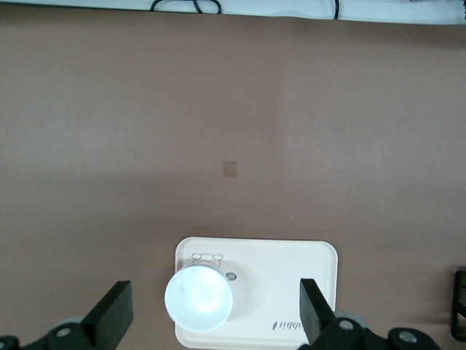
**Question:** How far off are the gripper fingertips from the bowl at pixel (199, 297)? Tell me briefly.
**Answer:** Approximately 409 mm.

